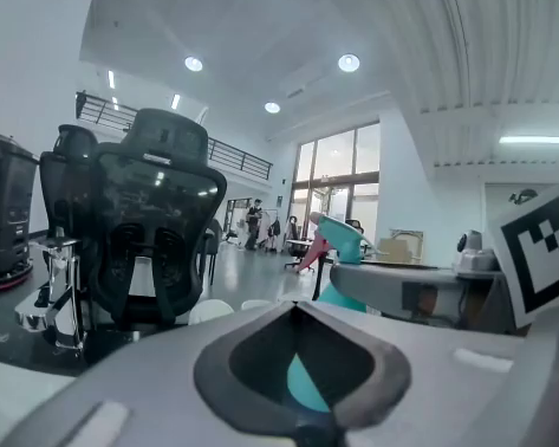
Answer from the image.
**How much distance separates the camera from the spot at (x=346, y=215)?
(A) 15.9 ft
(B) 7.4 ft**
A

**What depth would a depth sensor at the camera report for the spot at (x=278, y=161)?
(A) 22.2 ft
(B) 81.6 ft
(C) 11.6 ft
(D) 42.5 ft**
A

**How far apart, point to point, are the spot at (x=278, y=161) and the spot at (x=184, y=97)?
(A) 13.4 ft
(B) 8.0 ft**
A

